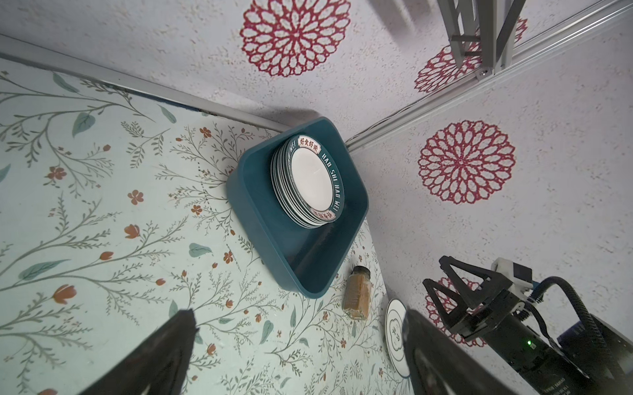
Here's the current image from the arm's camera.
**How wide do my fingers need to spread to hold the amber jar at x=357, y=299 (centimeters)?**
5.7 cm

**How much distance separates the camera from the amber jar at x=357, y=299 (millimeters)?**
483 mm

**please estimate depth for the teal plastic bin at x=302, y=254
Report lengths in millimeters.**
445 mm

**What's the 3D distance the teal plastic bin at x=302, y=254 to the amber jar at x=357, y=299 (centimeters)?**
16.5 cm

